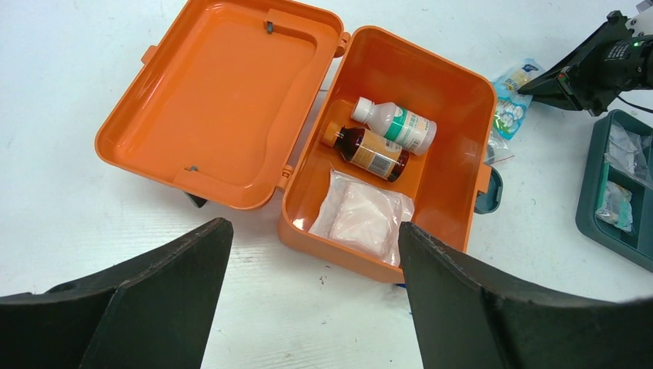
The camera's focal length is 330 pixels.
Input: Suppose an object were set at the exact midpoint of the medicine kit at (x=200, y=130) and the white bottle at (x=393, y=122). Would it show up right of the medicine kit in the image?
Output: yes
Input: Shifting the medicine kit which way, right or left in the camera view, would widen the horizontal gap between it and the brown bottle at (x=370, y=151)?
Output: left
